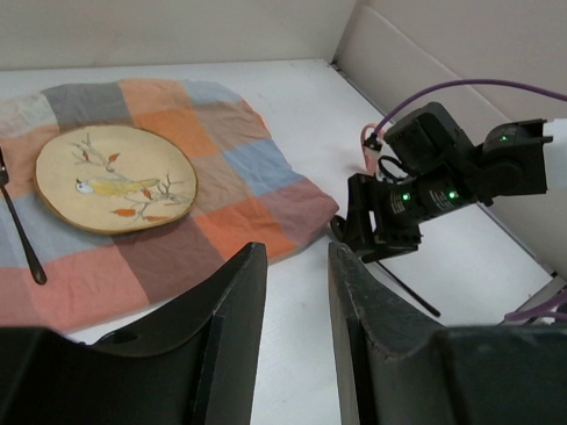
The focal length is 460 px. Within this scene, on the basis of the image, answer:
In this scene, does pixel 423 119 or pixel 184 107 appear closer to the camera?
pixel 423 119

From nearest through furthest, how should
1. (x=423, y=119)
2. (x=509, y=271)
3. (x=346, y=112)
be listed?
(x=423, y=119), (x=509, y=271), (x=346, y=112)

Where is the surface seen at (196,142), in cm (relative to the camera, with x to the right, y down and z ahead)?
(-13.1, -10.7, 70.0)

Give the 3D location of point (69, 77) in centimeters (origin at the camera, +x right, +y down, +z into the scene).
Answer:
(-34.0, -21.6, 73.6)

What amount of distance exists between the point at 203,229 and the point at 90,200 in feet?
0.463

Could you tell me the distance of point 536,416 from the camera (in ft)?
0.096

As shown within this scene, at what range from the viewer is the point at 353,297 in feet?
0.310

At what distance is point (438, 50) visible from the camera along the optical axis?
35.88 inches

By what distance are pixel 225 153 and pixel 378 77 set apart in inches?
20.24

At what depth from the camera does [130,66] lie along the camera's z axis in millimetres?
812

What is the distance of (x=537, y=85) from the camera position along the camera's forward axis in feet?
2.551

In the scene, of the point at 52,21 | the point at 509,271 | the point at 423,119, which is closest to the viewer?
the point at 423,119

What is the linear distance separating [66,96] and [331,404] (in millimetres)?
532

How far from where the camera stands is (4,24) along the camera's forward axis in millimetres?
655

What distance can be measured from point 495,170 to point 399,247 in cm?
16.8

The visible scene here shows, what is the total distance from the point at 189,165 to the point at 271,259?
7.14 inches

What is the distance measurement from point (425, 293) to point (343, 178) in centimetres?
24.2

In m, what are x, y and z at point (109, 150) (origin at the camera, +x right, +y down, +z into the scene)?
(-0.238, -0.086, 0.636)

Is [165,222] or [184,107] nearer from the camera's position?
[165,222]

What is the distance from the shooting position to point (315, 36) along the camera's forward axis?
102.0cm

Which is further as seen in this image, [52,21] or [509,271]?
[509,271]

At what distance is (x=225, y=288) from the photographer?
4.03 inches

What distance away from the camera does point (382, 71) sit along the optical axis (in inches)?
40.63
